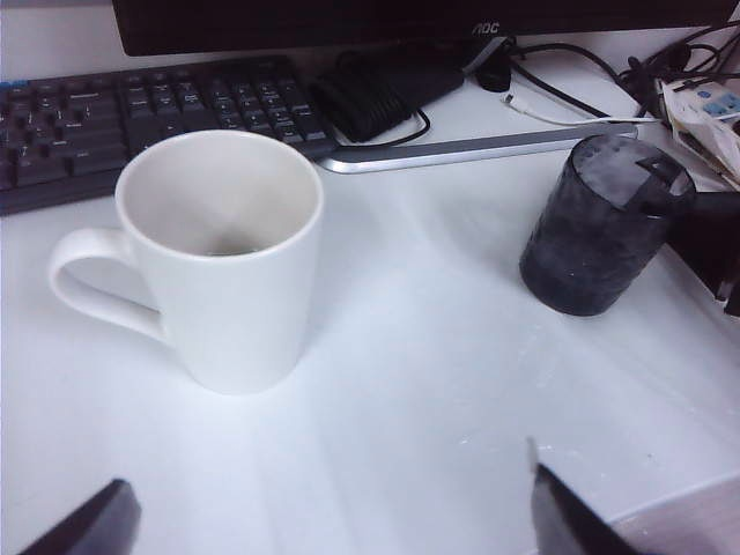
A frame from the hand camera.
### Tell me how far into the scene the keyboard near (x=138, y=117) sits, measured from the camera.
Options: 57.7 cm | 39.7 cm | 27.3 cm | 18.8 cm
39.7 cm

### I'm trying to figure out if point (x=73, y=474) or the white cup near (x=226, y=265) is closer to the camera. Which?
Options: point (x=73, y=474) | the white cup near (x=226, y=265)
the white cup near (x=226, y=265)

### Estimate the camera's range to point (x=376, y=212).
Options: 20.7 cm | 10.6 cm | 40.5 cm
40.5 cm

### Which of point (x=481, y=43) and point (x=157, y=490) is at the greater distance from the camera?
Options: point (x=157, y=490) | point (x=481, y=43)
point (x=481, y=43)

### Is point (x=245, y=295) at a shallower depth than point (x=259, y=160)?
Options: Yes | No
Yes

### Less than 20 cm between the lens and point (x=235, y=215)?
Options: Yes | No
No

